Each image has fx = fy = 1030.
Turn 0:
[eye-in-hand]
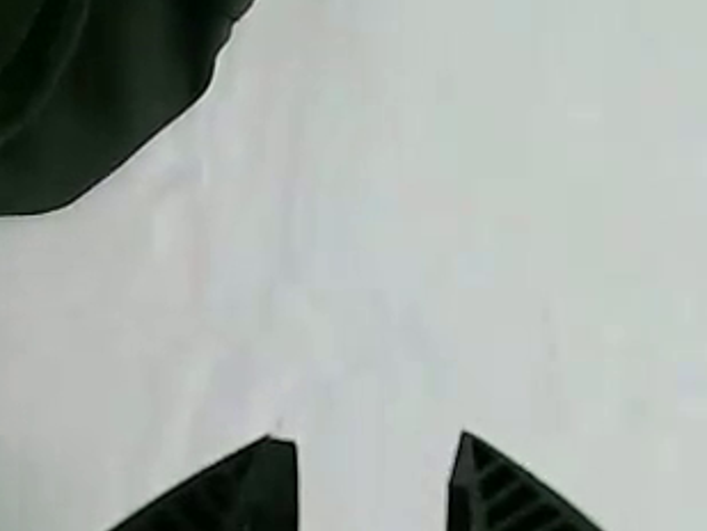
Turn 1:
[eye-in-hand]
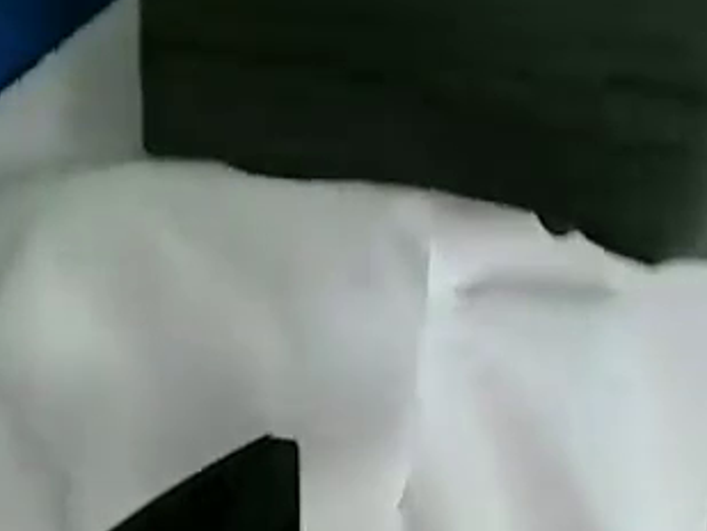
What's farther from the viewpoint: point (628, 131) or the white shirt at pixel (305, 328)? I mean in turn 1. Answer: The white shirt at pixel (305, 328) sits farther back.
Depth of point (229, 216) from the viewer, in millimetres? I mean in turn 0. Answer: 224 mm or so.
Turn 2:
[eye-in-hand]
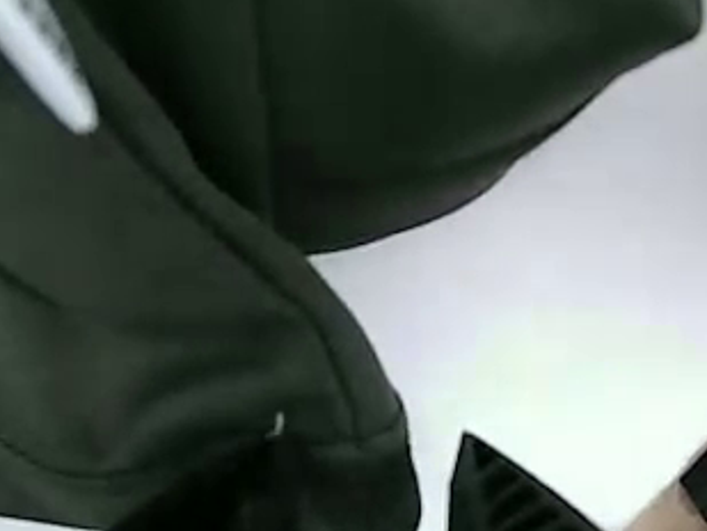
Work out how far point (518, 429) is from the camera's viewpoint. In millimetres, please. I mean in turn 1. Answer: That's 205 mm.
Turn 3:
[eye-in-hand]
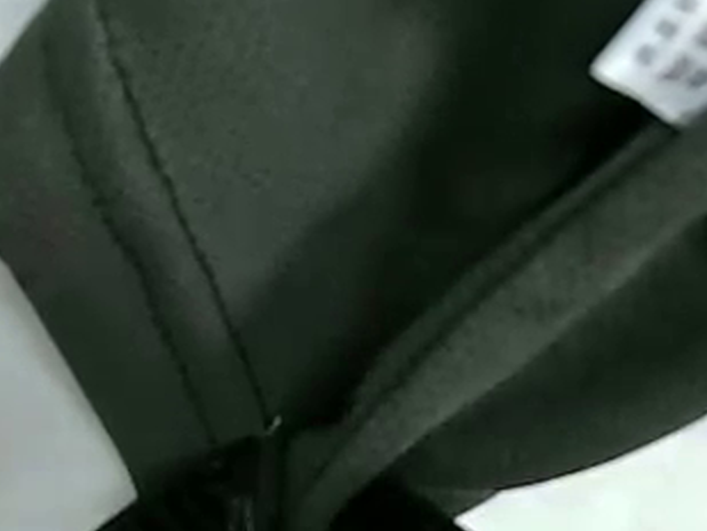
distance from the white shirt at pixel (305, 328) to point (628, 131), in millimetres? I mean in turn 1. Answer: Best guess: 71 mm.
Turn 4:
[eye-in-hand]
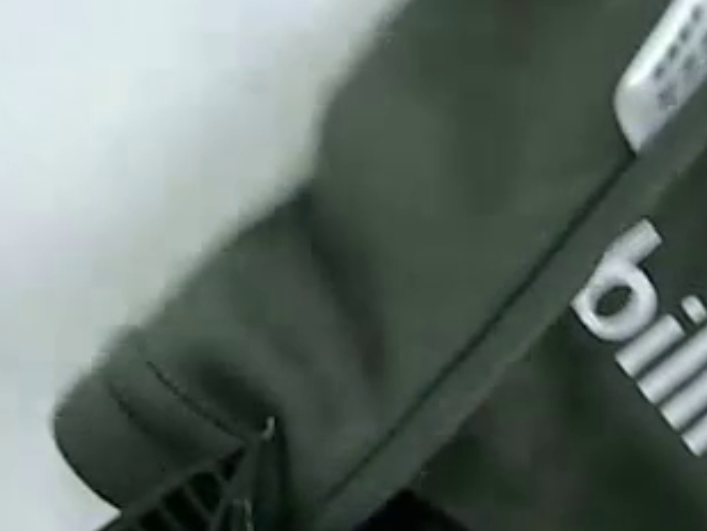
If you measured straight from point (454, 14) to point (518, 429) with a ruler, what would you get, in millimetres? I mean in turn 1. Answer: The distance is about 91 mm.
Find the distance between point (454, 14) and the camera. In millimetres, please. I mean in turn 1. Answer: Approximately 148 mm.
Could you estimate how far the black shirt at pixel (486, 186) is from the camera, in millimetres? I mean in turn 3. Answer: About 109 mm.
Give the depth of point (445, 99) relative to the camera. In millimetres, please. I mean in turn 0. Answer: It's roughly 221 mm from the lens.
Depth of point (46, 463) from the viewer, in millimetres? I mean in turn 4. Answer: Looks like 206 mm.
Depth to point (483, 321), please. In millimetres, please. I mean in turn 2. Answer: Maybe 166 mm.
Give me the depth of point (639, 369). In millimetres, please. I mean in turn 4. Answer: Approximately 179 mm.
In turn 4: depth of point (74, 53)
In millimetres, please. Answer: 192 mm.
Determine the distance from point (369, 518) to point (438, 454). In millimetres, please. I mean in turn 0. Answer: 22 mm
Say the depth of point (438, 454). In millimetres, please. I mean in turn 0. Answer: Somewhere near 232 mm.
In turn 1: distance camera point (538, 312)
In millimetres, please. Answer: I'd say 206 mm.
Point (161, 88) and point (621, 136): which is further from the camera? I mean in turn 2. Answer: Probably point (621, 136).
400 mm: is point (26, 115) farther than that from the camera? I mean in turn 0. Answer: Nope.
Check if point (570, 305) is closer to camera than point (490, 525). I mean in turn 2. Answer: Nope.
